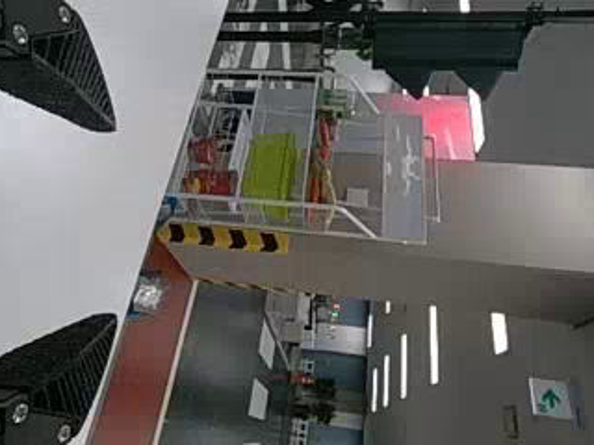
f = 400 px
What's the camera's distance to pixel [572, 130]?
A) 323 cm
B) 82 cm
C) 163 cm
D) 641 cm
A)
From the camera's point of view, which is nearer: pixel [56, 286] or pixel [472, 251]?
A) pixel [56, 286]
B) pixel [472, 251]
A)
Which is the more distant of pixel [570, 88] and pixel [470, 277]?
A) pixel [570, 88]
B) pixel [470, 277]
A)
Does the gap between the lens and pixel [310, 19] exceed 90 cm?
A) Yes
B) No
A)
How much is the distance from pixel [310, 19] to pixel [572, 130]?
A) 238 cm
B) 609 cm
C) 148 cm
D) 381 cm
A)
